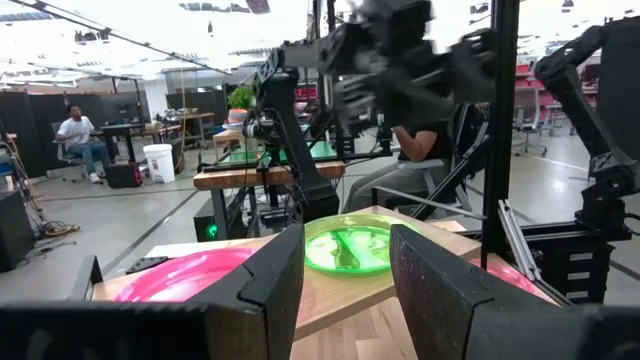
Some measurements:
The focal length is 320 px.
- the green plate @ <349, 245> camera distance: 39.2 cm
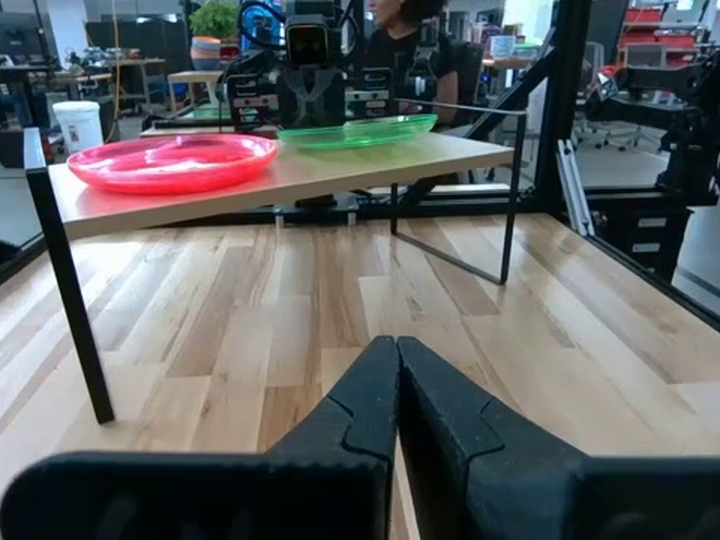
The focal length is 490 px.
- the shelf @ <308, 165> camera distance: 40.7 cm
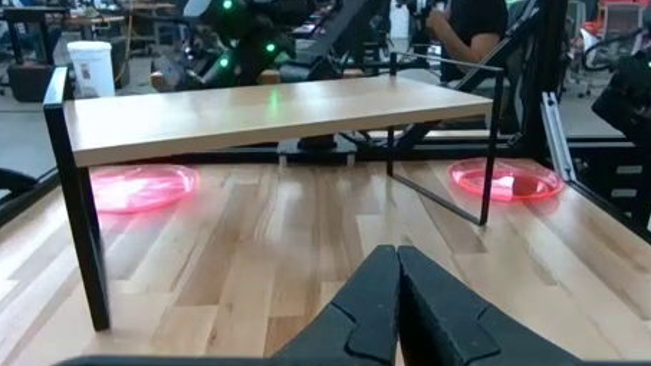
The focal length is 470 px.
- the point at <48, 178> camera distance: 66.1 cm
